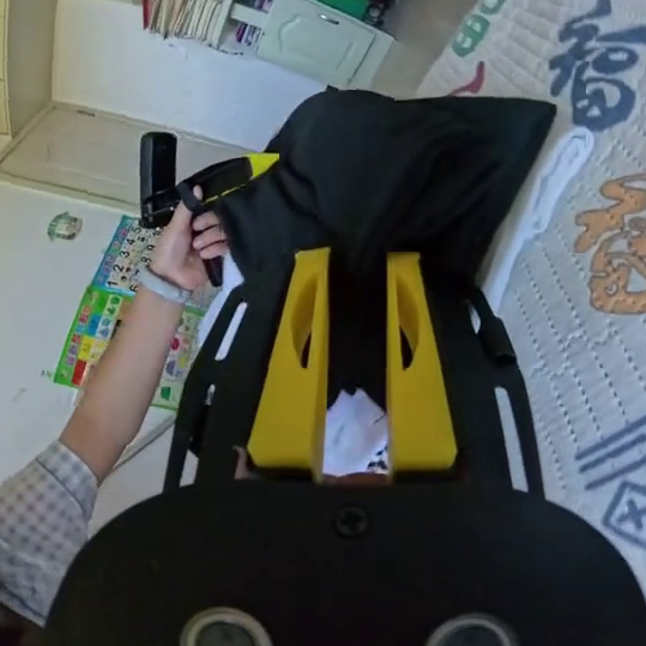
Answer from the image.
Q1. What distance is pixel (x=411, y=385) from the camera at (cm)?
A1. 7 cm.

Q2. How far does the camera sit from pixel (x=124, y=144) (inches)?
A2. 74 in.

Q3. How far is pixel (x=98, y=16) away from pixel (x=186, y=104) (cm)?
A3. 88 cm.

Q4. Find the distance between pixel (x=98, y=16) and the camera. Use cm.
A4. 123 cm.

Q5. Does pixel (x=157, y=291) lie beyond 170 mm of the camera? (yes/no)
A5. Yes.

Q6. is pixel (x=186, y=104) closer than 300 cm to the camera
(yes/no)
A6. Yes.

